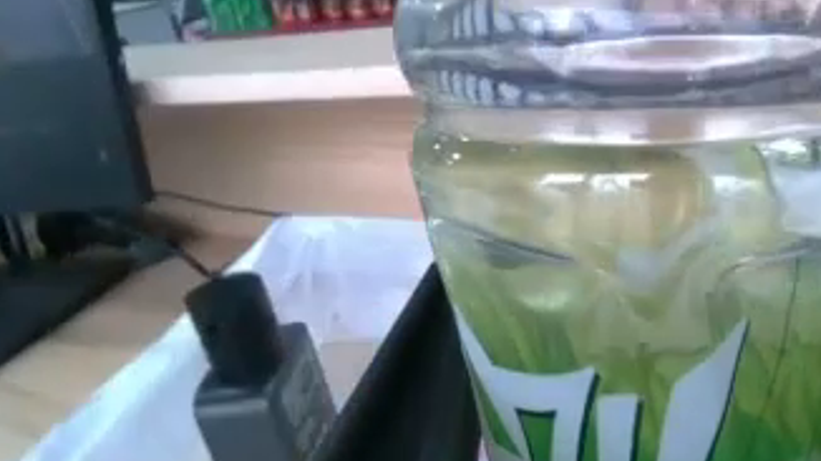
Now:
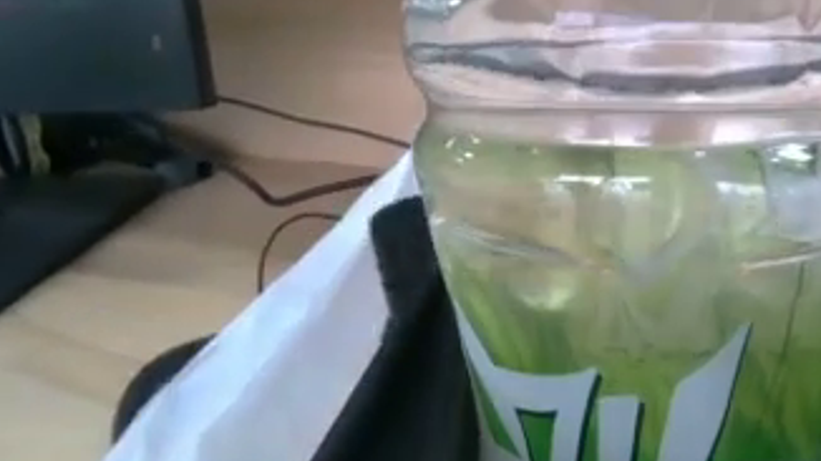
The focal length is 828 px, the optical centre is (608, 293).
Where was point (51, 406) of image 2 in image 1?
[19, 451]
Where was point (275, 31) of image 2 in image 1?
[218, 132]
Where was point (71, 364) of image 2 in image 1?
[40, 416]
